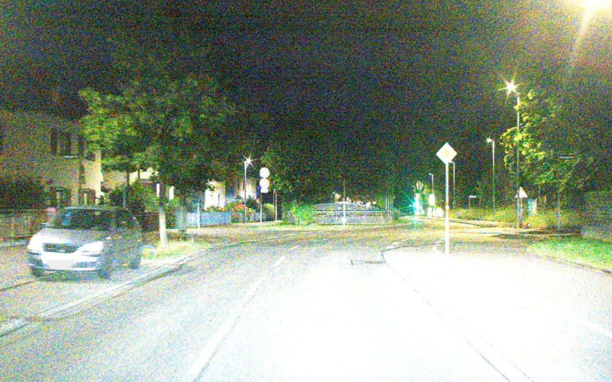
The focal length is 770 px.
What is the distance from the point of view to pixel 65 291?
13.9m

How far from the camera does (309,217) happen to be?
172 feet

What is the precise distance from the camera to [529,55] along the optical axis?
40.8m

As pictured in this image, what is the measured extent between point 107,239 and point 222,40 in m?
19.4

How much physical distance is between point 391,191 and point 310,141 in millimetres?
21118

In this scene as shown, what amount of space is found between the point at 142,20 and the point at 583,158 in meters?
30.5

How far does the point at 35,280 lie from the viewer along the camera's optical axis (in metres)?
15.7

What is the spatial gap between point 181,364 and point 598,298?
6.67m

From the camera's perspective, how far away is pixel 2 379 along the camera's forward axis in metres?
6.96

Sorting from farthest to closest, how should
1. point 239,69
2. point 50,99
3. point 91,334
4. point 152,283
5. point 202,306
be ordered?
point 50,99, point 239,69, point 152,283, point 202,306, point 91,334

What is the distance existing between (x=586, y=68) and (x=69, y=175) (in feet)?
91.7

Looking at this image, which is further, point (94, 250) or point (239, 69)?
point (239, 69)

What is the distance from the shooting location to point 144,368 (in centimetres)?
708

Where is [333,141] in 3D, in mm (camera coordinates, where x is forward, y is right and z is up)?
(52090, 1876, 3203)

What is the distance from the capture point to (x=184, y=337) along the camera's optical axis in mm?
8631

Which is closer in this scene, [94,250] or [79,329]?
[79,329]

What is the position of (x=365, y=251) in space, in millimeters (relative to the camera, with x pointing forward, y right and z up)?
(23291, 1801, -1735)

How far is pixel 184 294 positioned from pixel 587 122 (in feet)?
99.4

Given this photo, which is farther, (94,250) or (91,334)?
(94,250)

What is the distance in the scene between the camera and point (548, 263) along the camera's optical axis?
1690cm

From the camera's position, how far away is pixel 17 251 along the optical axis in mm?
23608

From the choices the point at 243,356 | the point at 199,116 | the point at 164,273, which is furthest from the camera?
the point at 199,116

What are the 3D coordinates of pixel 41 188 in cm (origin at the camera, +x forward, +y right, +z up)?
(3645, -1225, 13)
